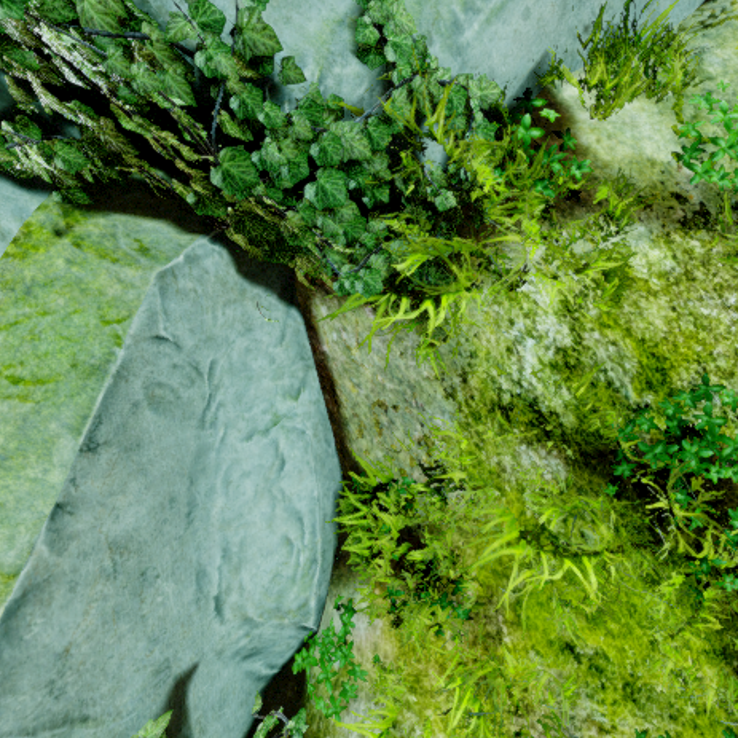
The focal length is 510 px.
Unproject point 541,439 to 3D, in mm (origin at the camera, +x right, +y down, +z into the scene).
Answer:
(952, 372, 2862)

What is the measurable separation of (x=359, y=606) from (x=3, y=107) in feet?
11.3

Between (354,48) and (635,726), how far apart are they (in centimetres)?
350

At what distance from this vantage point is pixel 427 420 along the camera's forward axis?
316 cm

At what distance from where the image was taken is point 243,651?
321cm

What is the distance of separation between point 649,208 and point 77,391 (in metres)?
2.96

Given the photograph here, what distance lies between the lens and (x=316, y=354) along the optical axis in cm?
336

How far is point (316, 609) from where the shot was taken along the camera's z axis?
3.36 metres

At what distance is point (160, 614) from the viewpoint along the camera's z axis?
8.81 ft

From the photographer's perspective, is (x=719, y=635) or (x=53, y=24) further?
(x=719, y=635)

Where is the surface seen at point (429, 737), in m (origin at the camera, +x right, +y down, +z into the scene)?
(0.32, 1.91, 2.88)

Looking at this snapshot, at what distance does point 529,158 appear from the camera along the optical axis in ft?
8.39

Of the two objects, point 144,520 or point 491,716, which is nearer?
point 144,520

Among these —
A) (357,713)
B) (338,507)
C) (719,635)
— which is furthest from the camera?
(338,507)

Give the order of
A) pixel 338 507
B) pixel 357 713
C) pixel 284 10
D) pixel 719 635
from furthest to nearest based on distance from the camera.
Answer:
pixel 338 507
pixel 357 713
pixel 719 635
pixel 284 10

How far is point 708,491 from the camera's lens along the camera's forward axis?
8.58 feet

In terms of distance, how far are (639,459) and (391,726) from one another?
77.2 inches

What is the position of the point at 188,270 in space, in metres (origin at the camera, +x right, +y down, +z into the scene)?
(-0.94, -0.53, 2.63)

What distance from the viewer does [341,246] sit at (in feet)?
7.75

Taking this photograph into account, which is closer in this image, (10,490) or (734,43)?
(10,490)

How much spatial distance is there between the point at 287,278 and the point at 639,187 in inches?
82.1

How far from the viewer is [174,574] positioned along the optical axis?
275 centimetres

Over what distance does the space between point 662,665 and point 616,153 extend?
2.50m
